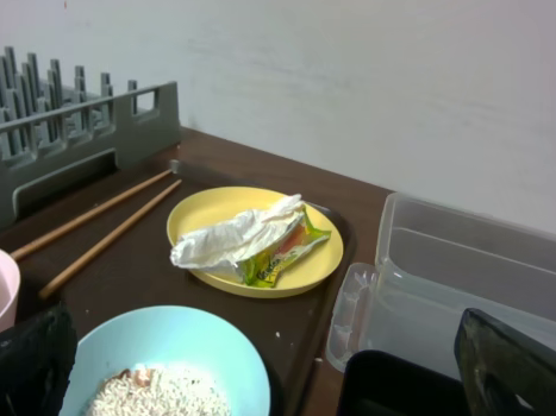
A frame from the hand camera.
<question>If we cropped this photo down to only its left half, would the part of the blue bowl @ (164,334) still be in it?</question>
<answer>yes</answer>
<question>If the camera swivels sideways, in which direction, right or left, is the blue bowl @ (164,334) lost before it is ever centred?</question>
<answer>right</answer>
